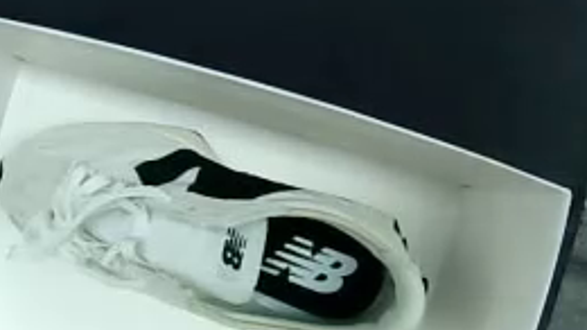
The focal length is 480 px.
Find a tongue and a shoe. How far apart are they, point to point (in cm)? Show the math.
Tongue: pixel (220, 261), depth ≈ 25.8 cm
Shoe: pixel (134, 200), depth ≈ 25.6 cm
Difference in the image plane ≈ 6.0 cm
Depth difference = 25.8 - 25.6 = 0.2 cm
Total distance = √(difference in the image plane² + depth difference²) = √(6.0² + 0.2²) = 6.0 cm
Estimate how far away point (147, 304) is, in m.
0.34
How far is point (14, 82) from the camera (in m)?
0.32
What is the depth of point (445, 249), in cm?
35.0
